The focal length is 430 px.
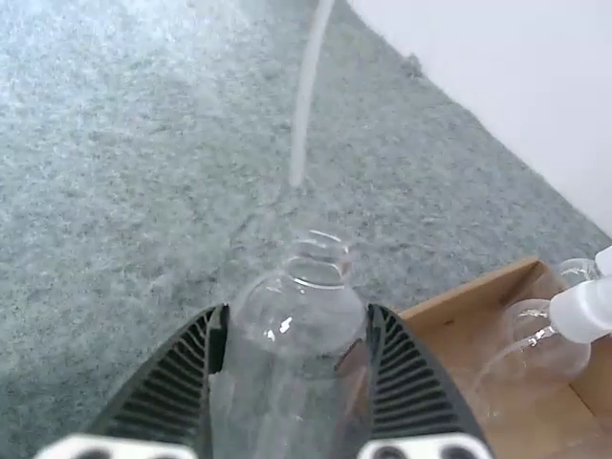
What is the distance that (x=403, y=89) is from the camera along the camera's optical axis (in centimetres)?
54.4

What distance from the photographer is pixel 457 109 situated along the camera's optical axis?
549 mm

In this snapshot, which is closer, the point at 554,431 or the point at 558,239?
the point at 554,431

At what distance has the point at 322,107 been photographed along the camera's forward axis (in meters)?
0.465

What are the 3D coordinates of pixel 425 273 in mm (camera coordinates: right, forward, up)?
(89, 350, -35)

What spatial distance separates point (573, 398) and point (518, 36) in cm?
38.3

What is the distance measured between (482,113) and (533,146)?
0.251ft

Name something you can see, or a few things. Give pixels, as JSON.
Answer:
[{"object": "clear plastic bottle", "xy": [303, 296]}]

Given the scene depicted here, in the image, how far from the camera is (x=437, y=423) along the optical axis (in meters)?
0.082

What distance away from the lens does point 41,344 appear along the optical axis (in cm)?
23.5

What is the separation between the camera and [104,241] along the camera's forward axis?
0.286 m

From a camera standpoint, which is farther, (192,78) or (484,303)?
(192,78)

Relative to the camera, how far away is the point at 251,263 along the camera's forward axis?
12.04 inches

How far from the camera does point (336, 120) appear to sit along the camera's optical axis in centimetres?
45.5

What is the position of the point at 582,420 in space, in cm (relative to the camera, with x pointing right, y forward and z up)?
(18.6, 30.0, -13.2)

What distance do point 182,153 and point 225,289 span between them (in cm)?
13.5

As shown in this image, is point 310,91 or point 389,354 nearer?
point 389,354

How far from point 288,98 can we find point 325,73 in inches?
3.30
